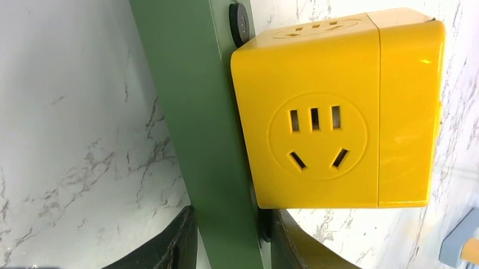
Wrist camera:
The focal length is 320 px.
Question: what sideways move puts the gripper in line with the yellow plug? In inches, please. Tell me briefly.
Answer: Probably 1.2in to the right.

